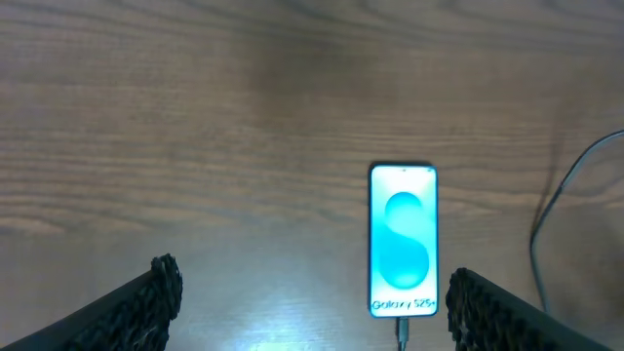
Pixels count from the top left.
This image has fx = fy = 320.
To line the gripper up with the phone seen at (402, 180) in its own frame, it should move 9.3 cm right and 8.0 cm down.
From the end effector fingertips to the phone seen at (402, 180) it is 25.9 cm.
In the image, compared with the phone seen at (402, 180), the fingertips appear lower.
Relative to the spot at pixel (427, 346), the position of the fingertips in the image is higher.
